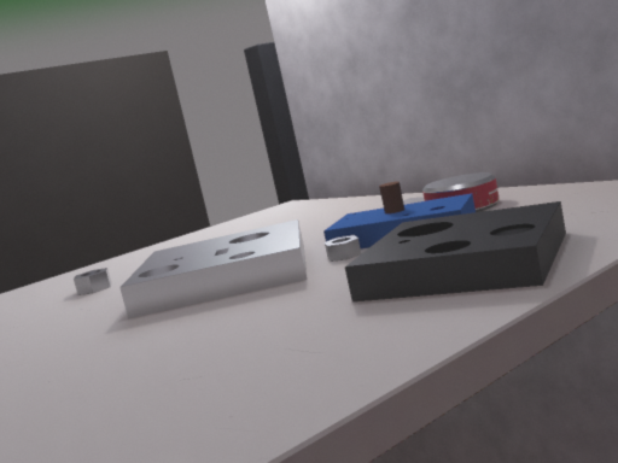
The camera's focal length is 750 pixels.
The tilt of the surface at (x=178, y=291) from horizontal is 90 deg.
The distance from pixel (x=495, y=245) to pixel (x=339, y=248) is 9.0 inches.
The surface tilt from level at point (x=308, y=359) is 0 deg.
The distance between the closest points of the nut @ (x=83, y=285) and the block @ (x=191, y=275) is 2.4 inches.
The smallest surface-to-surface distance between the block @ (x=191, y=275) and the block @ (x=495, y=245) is 3.1 inches.
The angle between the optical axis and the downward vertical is 81 deg.
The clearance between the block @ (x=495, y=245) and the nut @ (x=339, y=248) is 2.2 inches.
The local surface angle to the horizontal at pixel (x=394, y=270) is 90 deg.
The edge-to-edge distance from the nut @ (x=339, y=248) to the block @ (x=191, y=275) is 0.9 inches.
